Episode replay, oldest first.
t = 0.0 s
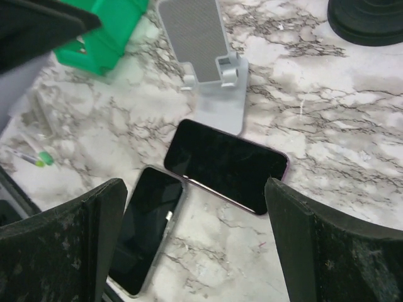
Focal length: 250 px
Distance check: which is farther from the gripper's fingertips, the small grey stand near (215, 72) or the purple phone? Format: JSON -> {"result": "small grey stand"}
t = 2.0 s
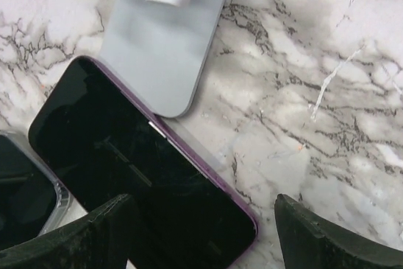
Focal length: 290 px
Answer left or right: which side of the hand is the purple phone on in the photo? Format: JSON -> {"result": "left"}
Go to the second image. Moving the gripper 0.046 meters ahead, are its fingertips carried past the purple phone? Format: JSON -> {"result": true}
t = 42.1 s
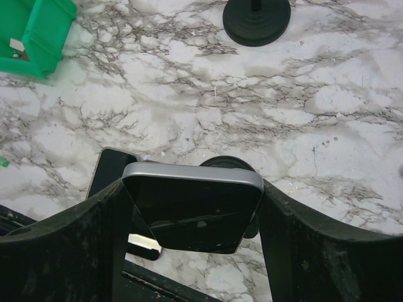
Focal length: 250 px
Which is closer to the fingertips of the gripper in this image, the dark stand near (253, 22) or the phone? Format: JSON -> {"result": "phone"}
